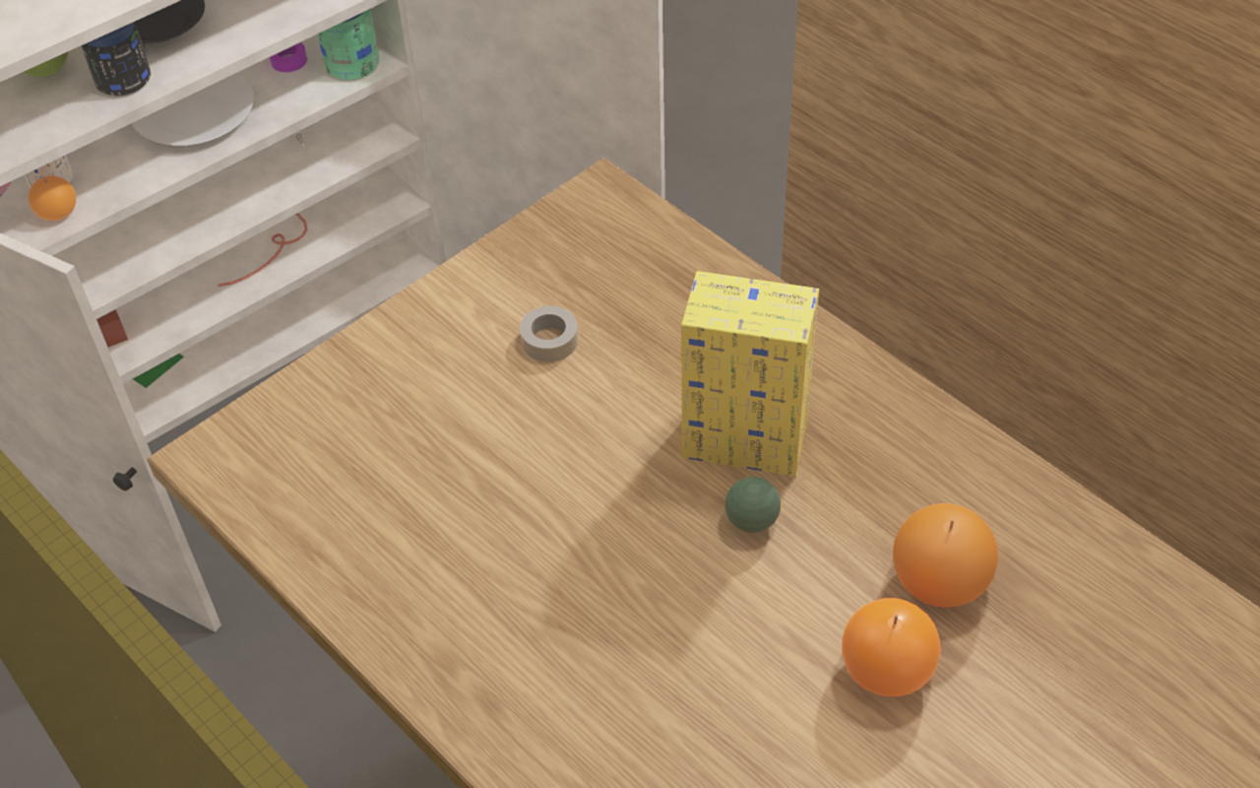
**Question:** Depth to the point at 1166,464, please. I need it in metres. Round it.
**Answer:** 1.8 metres

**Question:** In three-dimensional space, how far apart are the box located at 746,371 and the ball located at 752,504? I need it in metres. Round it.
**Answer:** 0.1 metres

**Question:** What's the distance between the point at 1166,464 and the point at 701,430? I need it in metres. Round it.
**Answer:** 0.6 metres

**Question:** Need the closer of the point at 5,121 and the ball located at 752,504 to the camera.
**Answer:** the ball located at 752,504

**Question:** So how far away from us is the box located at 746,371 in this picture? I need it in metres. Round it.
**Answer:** 1.3 metres

